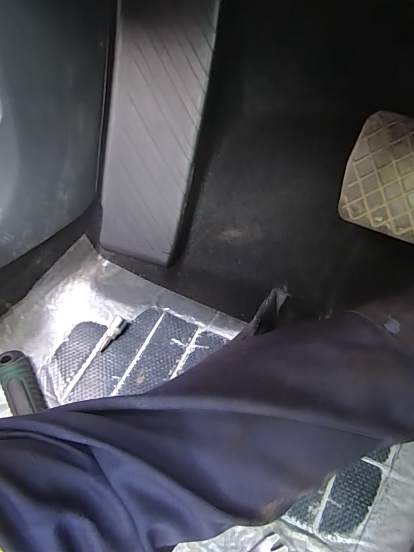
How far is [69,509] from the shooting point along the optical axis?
13.5 centimetres

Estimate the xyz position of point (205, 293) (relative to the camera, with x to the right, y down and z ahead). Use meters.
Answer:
(-0.003, 0.032, 0.453)

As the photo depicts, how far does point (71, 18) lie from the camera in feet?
1.285

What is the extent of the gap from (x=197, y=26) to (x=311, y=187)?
18.7 centimetres

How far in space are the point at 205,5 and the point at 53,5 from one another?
0.131 m

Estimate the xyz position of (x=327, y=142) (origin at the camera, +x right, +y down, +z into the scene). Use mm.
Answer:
(134, -132, 460)

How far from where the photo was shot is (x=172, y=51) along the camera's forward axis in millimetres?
416

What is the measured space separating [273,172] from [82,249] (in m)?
0.251

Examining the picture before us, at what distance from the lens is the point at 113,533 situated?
0.482 feet

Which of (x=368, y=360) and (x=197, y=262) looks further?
(x=197, y=262)

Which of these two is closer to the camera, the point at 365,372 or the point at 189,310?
the point at 365,372

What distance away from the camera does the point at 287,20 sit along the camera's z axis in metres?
0.456

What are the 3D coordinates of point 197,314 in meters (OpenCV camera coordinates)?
(-0.012, 0.056, 0.434)

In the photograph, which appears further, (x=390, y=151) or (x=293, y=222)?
(x=293, y=222)

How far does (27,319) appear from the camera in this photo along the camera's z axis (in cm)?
42.9

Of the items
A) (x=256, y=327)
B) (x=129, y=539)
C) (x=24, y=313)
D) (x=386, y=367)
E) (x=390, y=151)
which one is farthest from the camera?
(x=24, y=313)

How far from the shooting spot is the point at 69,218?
0.447 meters

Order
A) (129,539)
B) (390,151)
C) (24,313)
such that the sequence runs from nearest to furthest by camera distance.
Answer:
(129,539) → (390,151) → (24,313)

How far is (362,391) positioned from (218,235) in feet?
1.054

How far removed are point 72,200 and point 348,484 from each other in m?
0.429

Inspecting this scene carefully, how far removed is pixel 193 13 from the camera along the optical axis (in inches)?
15.87

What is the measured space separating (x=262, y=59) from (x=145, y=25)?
127 millimetres

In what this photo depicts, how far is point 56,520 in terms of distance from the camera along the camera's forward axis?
129 mm
